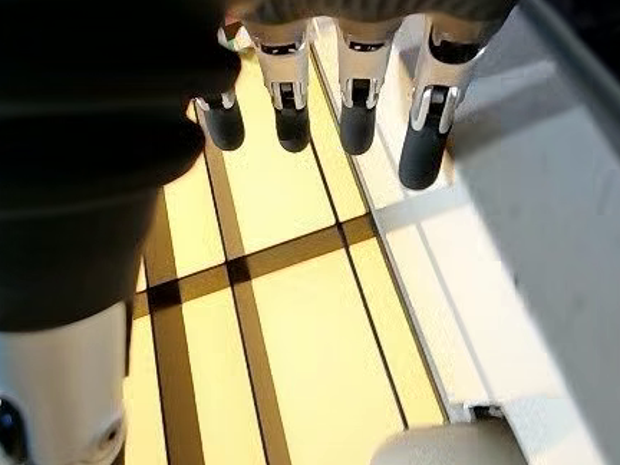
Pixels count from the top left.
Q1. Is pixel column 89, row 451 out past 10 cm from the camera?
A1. nope

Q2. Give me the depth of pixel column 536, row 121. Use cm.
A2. 11.5 cm

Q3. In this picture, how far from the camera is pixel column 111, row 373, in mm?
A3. 74 mm

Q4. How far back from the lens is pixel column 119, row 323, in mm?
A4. 71 mm

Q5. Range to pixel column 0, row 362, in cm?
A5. 6.3 cm

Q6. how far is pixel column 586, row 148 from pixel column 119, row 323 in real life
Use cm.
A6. 10.7 cm

